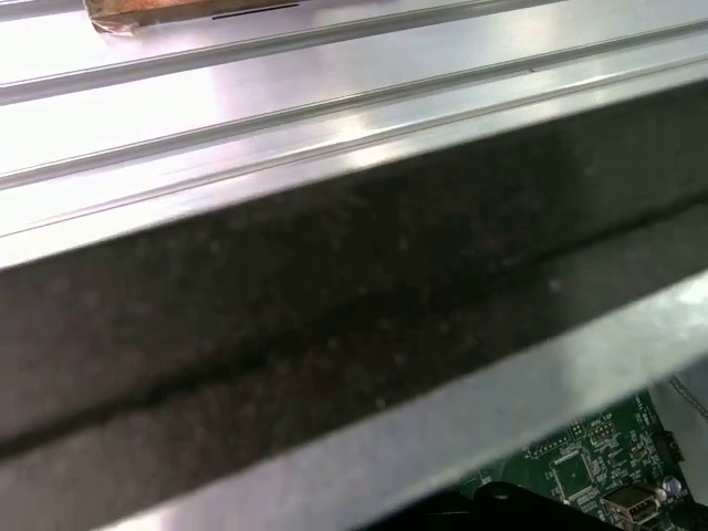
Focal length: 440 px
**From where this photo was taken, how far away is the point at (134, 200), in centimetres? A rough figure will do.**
19 cm

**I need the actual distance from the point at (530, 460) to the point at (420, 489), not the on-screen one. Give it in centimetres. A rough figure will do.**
18 cm

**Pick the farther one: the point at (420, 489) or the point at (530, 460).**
the point at (530, 460)

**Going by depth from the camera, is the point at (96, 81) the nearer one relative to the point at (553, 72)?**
yes

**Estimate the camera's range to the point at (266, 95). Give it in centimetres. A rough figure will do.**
21 cm

